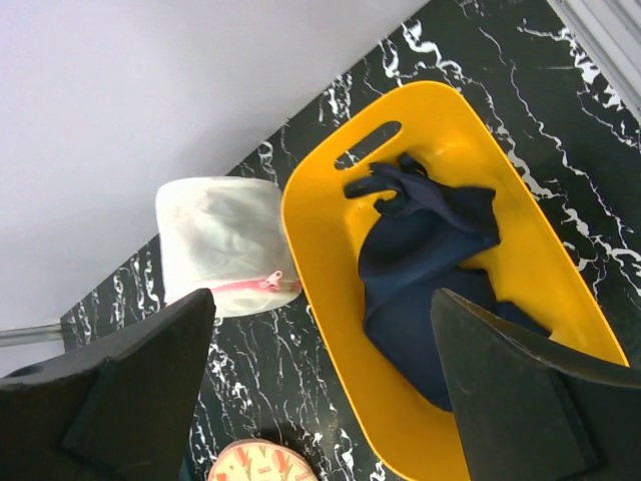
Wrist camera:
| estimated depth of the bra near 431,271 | 36.3cm |
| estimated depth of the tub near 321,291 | 39.9cm |
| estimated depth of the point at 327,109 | 53.0cm |
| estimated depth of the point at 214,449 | 61.1cm |
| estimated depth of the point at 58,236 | 61.6cm |
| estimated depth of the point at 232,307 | 44.9cm |
